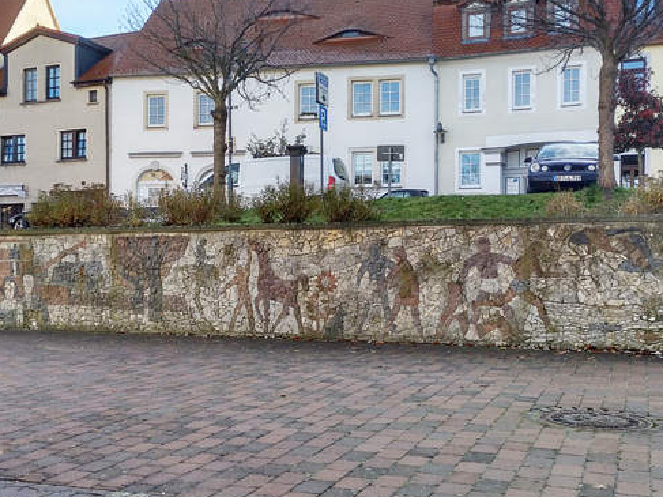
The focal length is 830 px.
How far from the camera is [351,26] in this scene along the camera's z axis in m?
37.6

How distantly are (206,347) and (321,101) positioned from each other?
4518 mm

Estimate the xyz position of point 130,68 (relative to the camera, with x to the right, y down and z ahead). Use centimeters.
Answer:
(-923, -823, 3758)

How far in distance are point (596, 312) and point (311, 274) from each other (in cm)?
379

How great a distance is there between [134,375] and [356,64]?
29.3 m

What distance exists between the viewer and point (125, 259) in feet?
42.6

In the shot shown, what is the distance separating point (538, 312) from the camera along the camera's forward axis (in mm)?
10498

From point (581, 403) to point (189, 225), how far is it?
758 centimetres

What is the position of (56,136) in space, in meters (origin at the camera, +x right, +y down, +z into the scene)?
(-13.02, -5.30, 38.55)

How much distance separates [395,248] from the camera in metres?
11.2

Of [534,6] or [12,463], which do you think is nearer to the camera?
[12,463]

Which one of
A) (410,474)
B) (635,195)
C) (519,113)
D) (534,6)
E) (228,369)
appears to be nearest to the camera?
(410,474)

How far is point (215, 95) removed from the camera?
71.6 feet

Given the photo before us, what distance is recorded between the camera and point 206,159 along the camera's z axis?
36.7 metres

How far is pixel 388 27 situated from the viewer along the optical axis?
37775 mm

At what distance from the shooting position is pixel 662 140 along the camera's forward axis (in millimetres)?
28983

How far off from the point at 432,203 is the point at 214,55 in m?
8.60

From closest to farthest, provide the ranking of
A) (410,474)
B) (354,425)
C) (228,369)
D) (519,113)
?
1. (410,474)
2. (354,425)
3. (228,369)
4. (519,113)

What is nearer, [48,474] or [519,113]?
[48,474]

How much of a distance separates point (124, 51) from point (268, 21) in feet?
34.2

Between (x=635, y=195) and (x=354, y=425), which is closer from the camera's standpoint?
(x=354, y=425)

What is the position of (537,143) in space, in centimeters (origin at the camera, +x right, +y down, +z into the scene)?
(819, -419, 3407)

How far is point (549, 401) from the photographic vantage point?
683cm
